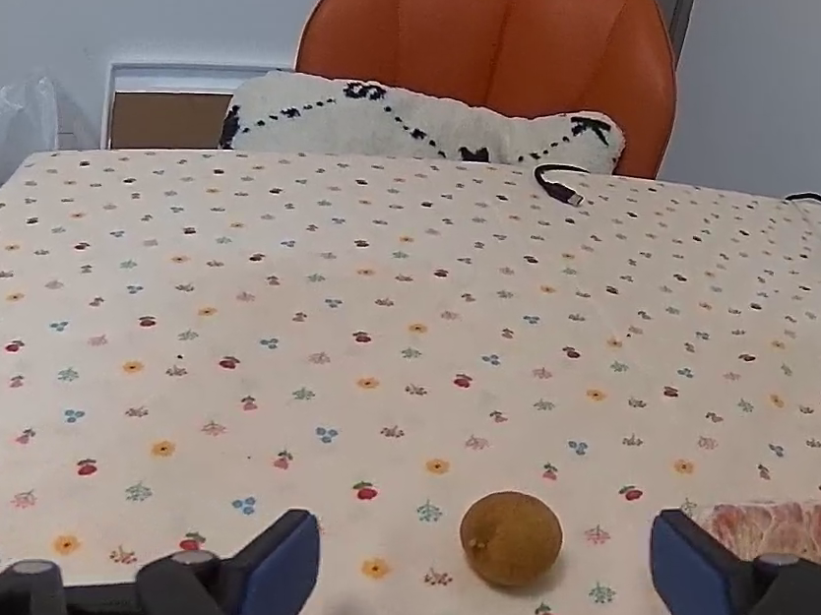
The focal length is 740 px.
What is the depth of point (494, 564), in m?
0.196
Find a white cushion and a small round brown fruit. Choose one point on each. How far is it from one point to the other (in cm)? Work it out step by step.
White cushion: at (416, 125), depth ≈ 83.4 cm
Small round brown fruit: at (512, 538), depth ≈ 19.5 cm
Gap in the image plane ≈ 32.8 cm
Depth gap = 83.4 - 19.5 = 63.9 cm
Distance = sqrt(gap in the image plane^2 + depth gap^2) = sqrt(32.8^2 + 63.9^2) = 71.8 cm
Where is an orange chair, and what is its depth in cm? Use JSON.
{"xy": [487, 37], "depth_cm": 91.4}
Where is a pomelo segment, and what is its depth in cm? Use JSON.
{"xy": [790, 523], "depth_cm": 21.8}
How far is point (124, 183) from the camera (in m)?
0.385
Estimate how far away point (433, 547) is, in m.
0.211
